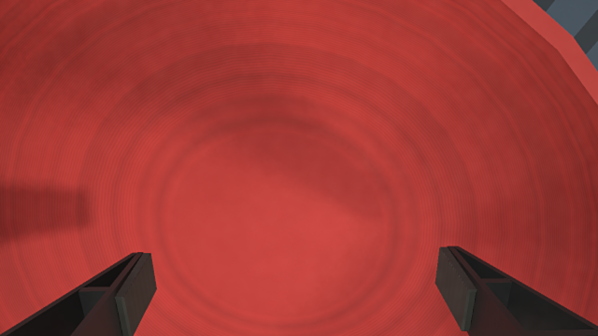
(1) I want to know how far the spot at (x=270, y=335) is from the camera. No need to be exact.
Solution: Approx. 152 mm.
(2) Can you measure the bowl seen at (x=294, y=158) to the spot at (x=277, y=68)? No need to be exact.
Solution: Approx. 29 mm.
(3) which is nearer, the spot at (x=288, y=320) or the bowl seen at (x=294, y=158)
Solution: The bowl seen at (x=294, y=158).
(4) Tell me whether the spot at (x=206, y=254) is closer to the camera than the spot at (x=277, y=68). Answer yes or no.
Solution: No.
